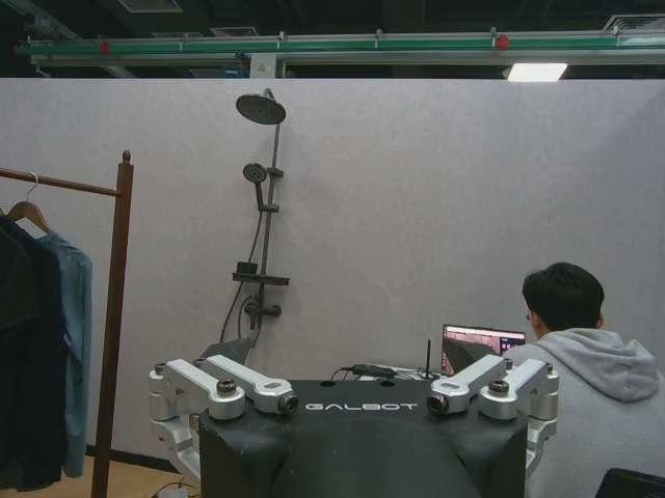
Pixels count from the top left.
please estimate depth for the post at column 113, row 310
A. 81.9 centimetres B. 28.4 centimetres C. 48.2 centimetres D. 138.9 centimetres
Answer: D
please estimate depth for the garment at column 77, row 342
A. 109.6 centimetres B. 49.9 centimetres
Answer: A
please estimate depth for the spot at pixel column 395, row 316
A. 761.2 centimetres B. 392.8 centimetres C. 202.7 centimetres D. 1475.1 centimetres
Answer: C
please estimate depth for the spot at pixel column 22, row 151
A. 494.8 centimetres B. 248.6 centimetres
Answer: B
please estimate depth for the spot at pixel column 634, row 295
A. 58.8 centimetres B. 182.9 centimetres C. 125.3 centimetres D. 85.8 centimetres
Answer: B
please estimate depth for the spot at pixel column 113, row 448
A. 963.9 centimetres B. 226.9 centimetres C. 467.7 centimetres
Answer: B
